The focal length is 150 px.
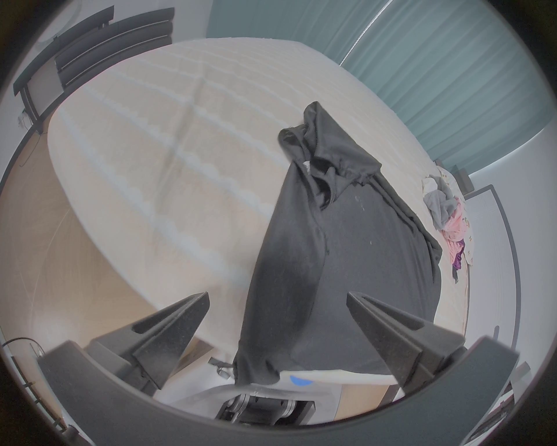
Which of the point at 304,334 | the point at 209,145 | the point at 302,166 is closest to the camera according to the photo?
the point at 304,334

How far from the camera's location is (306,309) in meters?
0.15

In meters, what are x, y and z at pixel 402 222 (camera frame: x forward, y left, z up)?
(0.273, -0.274, 0.001)

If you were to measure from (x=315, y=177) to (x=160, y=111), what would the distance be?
255mm

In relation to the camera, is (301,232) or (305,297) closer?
(305,297)

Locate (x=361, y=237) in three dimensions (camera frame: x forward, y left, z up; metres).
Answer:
(0.210, -0.126, -0.023)

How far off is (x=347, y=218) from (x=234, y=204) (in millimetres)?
158

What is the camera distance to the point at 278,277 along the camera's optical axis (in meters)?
0.15

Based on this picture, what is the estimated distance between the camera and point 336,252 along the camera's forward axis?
185mm

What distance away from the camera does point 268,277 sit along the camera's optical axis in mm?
144

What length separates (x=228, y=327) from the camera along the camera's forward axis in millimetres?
120

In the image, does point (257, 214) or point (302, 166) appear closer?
point (257, 214)

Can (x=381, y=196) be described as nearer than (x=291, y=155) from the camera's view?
No

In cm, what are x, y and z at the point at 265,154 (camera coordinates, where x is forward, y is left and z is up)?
(19.4, 1.9, 9.3)

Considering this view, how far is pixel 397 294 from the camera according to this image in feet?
0.69

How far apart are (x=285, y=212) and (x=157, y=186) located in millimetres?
146

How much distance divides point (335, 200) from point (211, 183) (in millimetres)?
167

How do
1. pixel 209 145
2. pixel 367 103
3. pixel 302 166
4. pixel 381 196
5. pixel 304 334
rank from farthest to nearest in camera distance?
pixel 367 103
pixel 381 196
pixel 302 166
pixel 209 145
pixel 304 334

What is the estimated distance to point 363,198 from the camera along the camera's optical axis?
24.0 centimetres

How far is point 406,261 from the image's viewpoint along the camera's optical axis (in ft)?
0.80

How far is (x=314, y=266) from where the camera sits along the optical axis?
6.55 inches

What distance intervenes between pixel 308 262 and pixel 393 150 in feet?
1.71

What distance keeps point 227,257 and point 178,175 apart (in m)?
0.11
